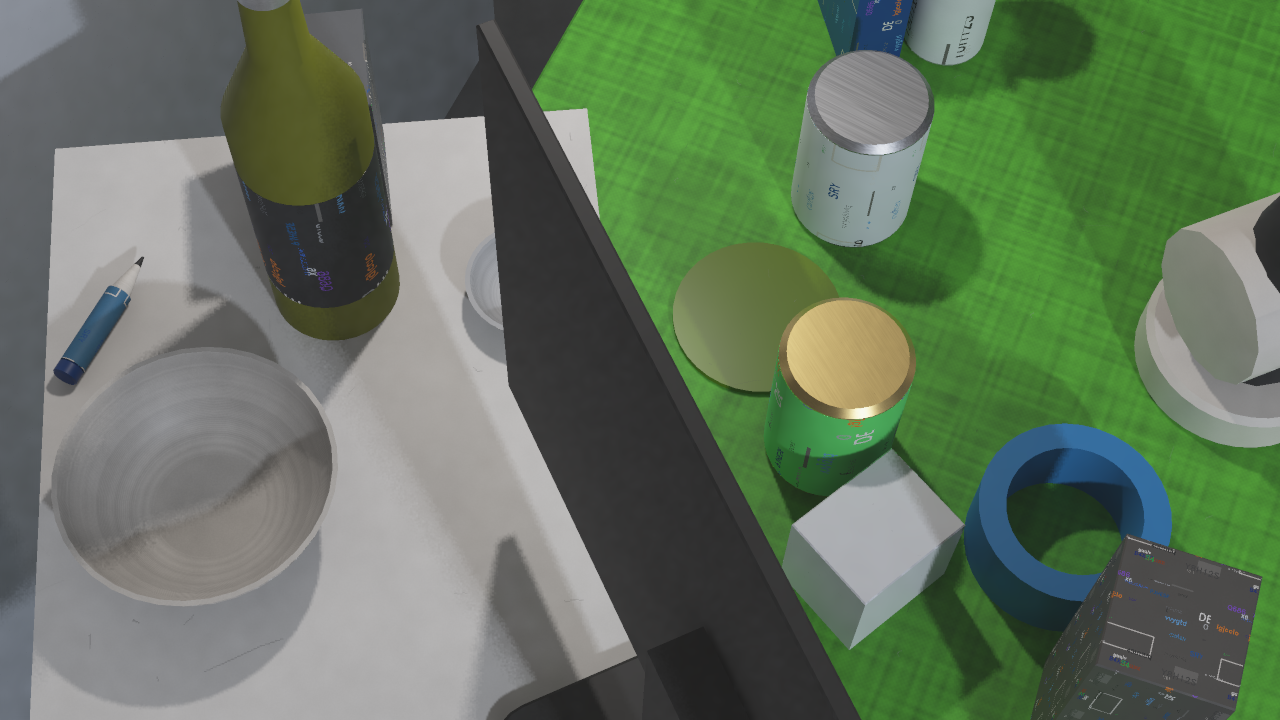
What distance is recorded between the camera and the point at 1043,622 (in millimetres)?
1050

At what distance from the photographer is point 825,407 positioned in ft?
3.27

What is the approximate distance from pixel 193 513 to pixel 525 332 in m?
0.28

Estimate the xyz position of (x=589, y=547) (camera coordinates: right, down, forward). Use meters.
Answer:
(-0.026, 0.096, 0.967)

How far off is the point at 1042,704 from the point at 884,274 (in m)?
0.29

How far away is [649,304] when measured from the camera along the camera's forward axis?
1150mm

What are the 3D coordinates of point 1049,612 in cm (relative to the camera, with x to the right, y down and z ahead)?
(22.4, 13.8, 103.5)

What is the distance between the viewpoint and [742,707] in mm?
742

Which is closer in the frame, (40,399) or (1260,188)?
(1260,188)

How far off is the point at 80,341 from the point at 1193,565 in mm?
639

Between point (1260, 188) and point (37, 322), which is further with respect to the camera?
point (37, 322)

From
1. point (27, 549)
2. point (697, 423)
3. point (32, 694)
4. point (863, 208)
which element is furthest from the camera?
point (27, 549)

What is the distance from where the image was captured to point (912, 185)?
3.728 ft

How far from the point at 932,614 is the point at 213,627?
0.40 metres

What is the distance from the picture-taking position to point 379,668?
1.04 metres

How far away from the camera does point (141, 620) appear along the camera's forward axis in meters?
1.05

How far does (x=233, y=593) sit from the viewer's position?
1003mm
